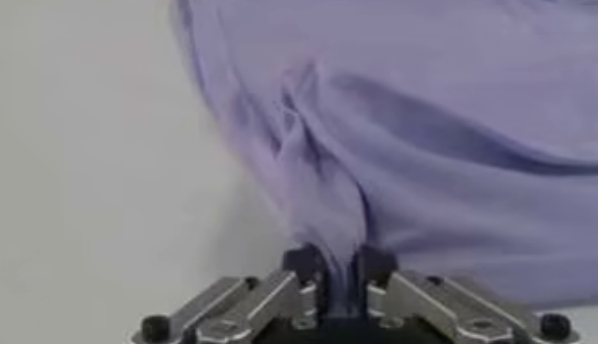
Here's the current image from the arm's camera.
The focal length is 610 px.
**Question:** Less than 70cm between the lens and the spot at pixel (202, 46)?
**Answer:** yep

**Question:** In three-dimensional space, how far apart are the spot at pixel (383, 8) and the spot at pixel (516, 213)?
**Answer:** 19.1cm

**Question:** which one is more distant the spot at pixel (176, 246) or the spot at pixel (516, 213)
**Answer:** the spot at pixel (516, 213)

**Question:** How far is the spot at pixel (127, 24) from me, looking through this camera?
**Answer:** 33.4cm

